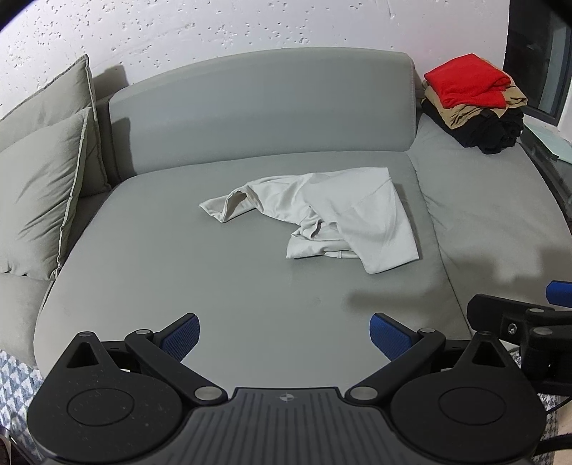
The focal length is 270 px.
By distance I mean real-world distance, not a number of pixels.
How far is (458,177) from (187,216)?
537 millimetres

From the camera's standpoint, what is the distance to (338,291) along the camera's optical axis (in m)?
0.354

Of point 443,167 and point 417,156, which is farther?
point 417,156

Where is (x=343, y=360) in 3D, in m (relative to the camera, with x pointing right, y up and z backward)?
(0.062, -0.132, -0.297)

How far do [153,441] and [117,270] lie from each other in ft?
1.608

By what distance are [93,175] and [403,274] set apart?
2.748ft

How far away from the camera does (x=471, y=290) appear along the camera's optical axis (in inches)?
12.52

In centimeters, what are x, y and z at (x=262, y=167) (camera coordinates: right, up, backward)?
(-6.2, 18.1, -56.3)

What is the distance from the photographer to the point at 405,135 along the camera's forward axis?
55.6cm

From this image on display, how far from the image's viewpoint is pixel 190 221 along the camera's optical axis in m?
0.484

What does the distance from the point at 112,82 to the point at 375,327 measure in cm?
99.2

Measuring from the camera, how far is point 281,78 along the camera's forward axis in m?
0.527

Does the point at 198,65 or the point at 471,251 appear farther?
the point at 198,65

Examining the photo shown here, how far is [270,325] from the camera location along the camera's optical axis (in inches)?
13.17

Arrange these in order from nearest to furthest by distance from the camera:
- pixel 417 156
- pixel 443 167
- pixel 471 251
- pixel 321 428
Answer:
pixel 321 428 < pixel 471 251 < pixel 443 167 < pixel 417 156

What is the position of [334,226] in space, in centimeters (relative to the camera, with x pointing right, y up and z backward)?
(6.3, 3.6, -39.3)

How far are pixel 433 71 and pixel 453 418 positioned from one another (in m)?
0.735

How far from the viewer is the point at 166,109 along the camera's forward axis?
22.77 inches

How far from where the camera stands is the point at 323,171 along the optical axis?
0.532 metres

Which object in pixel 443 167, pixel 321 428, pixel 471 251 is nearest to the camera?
pixel 321 428

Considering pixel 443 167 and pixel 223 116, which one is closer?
pixel 443 167

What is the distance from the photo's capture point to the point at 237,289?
0.373 meters

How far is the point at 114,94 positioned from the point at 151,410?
0.902 m
